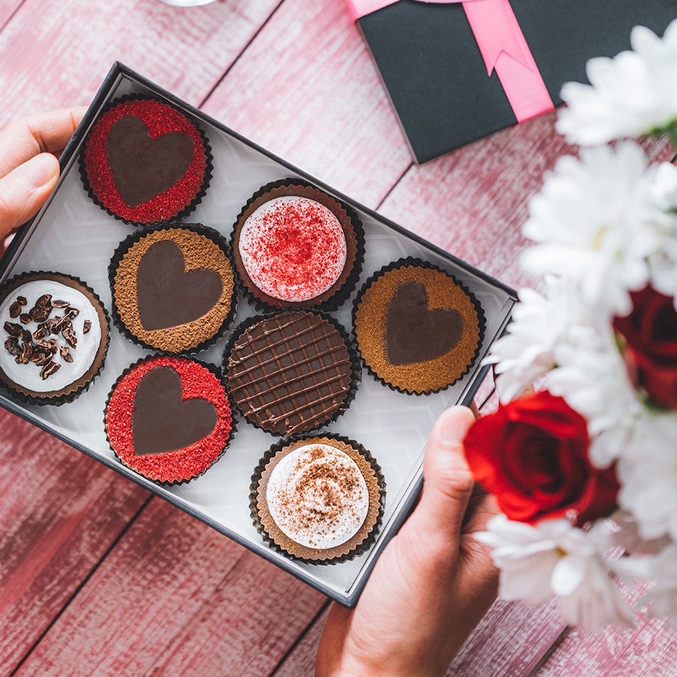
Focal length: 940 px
What distance is there between the cup with red powder topping at 296,247 and the dark brown cupcake liner at 351,354?
1. 0.012 metres
2. 0.044 metres
3. 0.023 metres
4. 0.085 metres
2. 0.044 metres
Measure the chocolate cup at 289,397 to the chocolate lattice cup at 291,371, straight line. I need it in metres.
0.010 metres
Say whether the spot at 378,144 is located less than 0.5 metres from the camera that shot this.
1. No
2. Yes
2. Yes
